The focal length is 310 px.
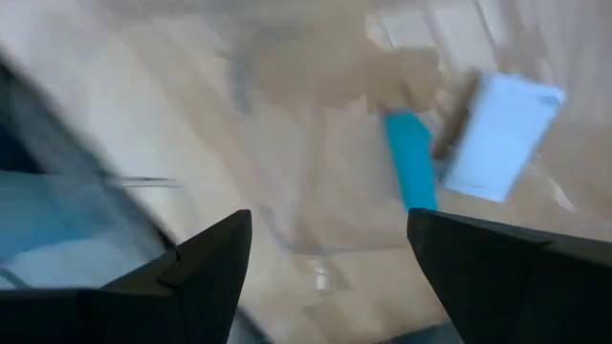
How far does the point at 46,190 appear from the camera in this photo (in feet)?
0.71

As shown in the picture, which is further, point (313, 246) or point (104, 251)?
point (104, 251)

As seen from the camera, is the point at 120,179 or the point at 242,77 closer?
the point at 242,77

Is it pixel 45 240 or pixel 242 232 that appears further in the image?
pixel 45 240

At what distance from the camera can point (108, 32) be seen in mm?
164

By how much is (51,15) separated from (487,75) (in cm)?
22.4

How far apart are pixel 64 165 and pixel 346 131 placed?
0.18 metres

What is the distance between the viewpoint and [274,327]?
10.22 inches

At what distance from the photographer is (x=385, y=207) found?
0.20m

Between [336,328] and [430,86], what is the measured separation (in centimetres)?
19.8

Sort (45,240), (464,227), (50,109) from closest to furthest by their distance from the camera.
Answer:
(464,227) < (50,109) < (45,240)

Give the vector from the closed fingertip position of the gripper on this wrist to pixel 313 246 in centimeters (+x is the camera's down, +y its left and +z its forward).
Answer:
(3.3, 0.5, 10.8)

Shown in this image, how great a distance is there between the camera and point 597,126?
0.17 meters

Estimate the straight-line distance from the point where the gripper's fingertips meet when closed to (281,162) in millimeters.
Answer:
88

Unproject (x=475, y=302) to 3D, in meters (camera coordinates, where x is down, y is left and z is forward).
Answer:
(0.031, -0.040, 0.073)

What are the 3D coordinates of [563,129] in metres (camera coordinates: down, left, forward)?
(-0.023, -0.141, 0.168)

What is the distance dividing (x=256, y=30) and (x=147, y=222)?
0.498ft

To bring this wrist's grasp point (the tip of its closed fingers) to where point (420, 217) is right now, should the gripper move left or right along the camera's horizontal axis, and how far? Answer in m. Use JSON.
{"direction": "right", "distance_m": 0.026}

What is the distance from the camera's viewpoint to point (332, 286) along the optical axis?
232 mm

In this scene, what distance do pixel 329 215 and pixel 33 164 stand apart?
0.20 m

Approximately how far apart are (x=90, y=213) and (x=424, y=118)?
0.23 m

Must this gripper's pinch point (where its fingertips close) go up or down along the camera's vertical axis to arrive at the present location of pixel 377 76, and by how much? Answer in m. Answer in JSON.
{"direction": "up", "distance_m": 0.068}

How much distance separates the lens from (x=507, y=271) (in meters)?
0.06

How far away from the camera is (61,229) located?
231 millimetres

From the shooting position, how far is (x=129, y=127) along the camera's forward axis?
18.8 cm

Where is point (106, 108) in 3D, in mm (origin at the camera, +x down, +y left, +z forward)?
(-37, 117, 184)

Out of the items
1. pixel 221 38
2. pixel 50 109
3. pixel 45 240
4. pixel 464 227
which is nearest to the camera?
pixel 464 227
